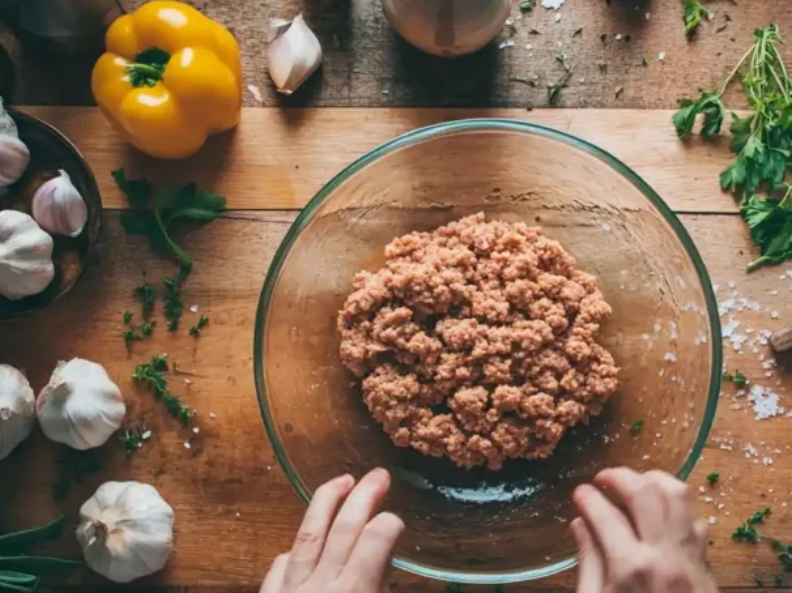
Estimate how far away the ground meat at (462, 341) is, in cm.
66.0
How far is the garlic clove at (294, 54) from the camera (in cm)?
72.3
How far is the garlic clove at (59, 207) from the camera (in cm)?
70.3
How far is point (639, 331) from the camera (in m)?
0.699
